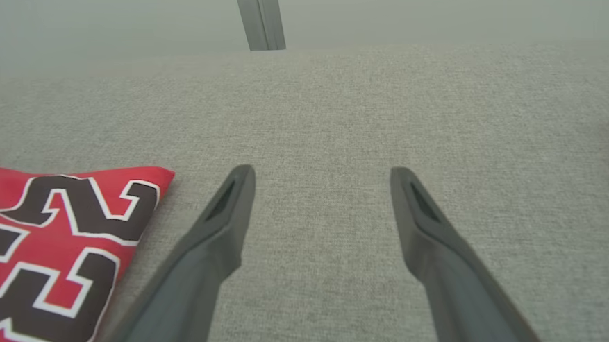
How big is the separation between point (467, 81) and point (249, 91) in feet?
0.61

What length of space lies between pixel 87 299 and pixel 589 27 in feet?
2.65

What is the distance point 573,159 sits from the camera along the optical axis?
7.89 inches

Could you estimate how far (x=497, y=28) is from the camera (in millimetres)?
603

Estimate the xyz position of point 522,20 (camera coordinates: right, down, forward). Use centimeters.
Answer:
(39.3, -27.1, 59.0)

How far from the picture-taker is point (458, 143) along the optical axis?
8.71 inches

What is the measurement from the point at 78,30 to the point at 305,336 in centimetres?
82.0

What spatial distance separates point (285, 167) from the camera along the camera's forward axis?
0.22m

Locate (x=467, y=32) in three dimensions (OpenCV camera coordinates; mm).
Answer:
(303, -257, 615)

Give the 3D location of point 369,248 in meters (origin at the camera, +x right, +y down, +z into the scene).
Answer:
(0.033, 0.039, 0.175)

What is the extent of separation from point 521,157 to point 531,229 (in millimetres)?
55

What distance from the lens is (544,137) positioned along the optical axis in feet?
0.71

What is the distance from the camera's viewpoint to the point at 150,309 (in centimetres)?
6.4

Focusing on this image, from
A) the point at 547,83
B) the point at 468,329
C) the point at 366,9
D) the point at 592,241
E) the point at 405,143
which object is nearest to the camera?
the point at 468,329

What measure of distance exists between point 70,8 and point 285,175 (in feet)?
2.40

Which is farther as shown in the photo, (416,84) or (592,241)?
(416,84)

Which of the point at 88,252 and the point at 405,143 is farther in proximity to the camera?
the point at 405,143

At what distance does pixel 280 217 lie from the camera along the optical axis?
0.638 feet

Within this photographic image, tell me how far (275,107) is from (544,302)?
21.0cm

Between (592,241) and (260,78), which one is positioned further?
(260,78)

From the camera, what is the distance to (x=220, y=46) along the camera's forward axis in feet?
2.27

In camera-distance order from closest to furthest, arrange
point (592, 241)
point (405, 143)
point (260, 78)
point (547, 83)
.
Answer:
1. point (592, 241)
2. point (405, 143)
3. point (547, 83)
4. point (260, 78)

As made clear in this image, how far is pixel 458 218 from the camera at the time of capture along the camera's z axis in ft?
0.59
